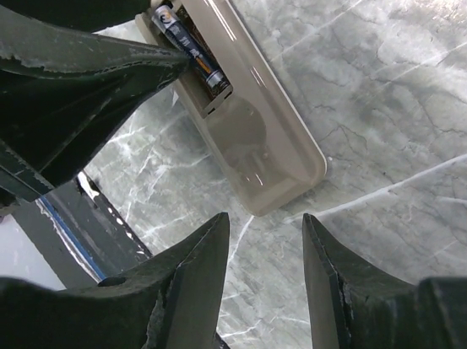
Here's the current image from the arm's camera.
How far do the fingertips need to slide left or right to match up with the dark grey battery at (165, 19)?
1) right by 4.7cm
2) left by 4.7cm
2

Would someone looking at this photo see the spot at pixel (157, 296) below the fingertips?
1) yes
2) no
1

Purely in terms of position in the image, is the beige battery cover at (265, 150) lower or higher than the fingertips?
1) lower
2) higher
2

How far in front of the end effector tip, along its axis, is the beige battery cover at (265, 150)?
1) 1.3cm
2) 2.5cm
2

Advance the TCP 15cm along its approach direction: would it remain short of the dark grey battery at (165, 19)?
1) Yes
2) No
2

